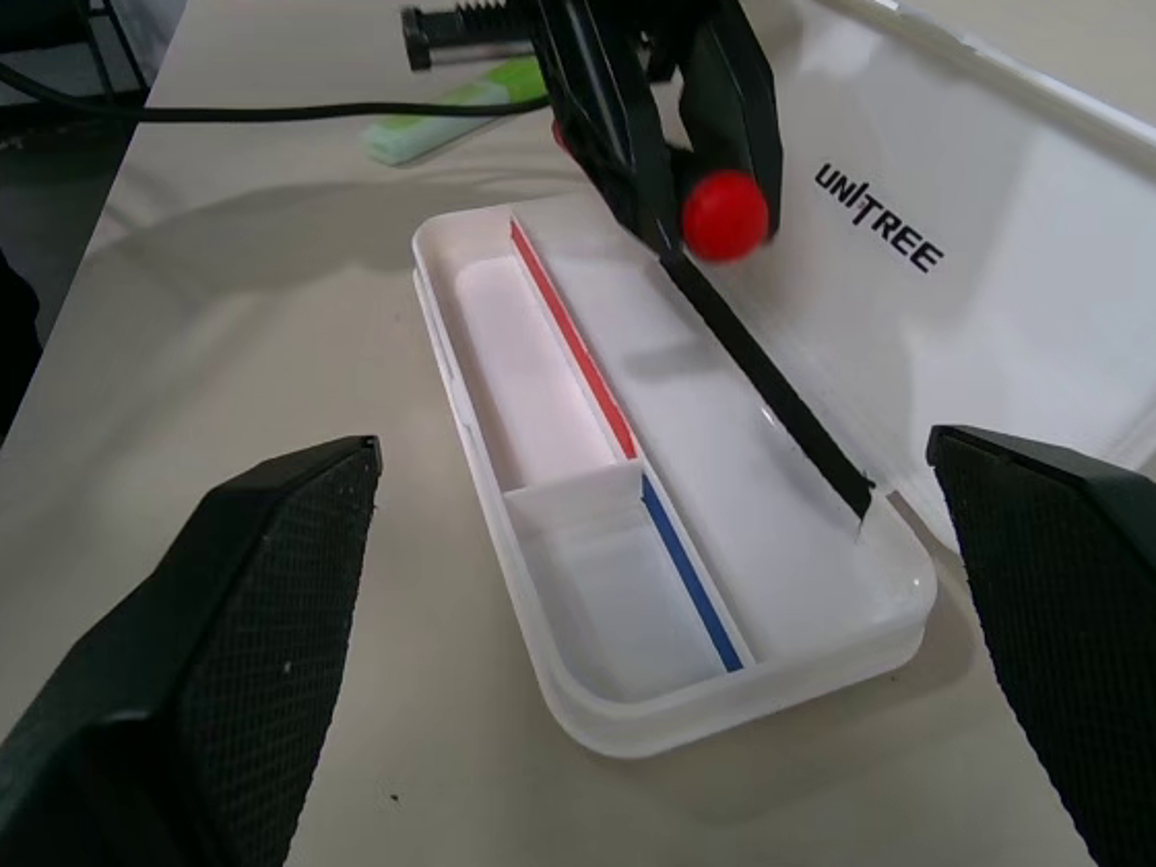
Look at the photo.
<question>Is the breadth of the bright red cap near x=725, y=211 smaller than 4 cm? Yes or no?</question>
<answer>yes</answer>
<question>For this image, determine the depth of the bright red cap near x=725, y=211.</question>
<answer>approx. 17.5 cm</answer>
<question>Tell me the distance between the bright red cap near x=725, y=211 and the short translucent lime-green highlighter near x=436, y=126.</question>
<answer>approx. 22.5 cm</answer>
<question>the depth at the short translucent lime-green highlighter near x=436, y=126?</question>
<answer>approx. 36.0 cm</answer>
